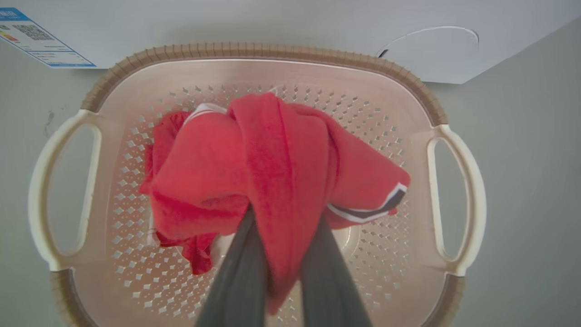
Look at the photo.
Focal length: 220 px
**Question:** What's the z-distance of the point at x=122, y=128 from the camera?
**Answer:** 8.1 inches

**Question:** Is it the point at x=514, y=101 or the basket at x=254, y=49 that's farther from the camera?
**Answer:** the point at x=514, y=101

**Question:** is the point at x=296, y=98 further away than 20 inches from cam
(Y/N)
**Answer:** N

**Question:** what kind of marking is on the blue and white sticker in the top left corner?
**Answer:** a qr code

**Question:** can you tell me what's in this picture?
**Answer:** a gripper is holding a red piece of clothing over a pale basket with another red cloth in it, next to a white appliance-like thing on a grey floor.

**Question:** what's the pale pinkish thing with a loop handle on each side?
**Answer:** a plastic laundry basket

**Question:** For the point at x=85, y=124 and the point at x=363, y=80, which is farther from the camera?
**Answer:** the point at x=363, y=80

